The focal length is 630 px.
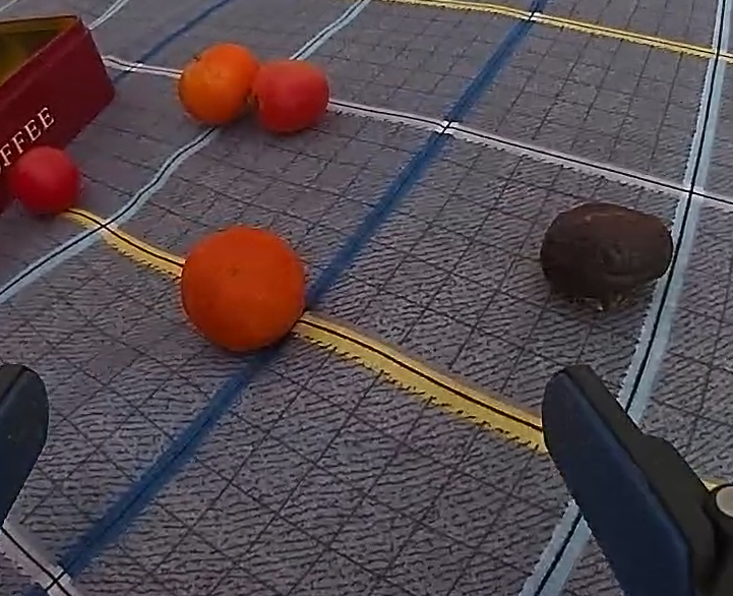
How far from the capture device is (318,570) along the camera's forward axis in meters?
0.149

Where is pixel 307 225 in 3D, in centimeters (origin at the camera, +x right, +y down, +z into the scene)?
(-2.2, -2.7, 23.0)

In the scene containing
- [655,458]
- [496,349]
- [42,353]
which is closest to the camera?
[655,458]

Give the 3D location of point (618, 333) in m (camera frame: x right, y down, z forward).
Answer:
(0.077, 0.013, 0.180)

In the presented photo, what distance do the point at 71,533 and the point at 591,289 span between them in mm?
165

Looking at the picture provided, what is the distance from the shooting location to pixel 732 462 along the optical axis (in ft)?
0.482

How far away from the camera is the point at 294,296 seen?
19.0 centimetres

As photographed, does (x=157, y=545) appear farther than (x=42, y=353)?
No

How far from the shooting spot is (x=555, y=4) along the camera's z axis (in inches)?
12.38

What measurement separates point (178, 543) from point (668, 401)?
5.48 inches

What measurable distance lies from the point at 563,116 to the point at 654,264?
10.5cm

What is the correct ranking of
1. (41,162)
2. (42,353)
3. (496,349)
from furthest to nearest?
(41,162)
(42,353)
(496,349)

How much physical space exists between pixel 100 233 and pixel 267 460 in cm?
13.2

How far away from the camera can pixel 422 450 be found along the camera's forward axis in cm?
16.7

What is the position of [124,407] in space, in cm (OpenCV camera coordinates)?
(-7.5, 3.7, 18.6)

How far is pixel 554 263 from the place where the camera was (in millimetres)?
181

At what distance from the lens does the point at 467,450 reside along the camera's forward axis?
6.51 inches

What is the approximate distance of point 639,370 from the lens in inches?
6.73

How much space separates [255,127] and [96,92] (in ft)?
0.351

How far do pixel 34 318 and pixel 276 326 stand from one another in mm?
102

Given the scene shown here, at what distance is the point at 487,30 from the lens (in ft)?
1.001

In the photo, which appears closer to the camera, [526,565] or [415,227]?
[526,565]
